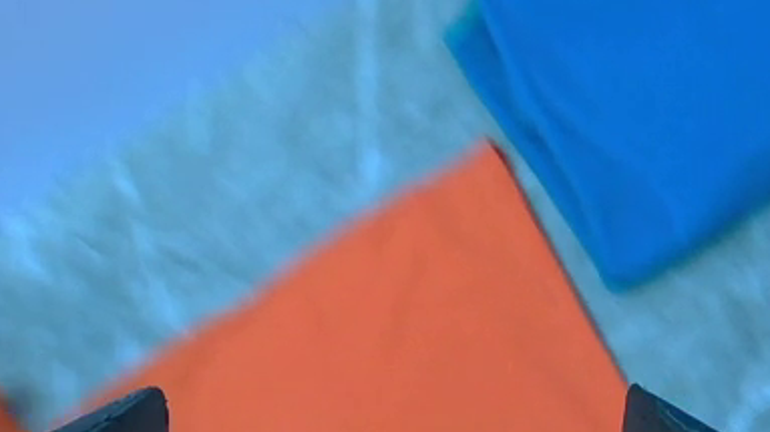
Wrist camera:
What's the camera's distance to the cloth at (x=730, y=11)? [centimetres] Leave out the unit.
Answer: 40.1
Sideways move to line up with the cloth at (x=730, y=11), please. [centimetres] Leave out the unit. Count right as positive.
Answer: 16.2
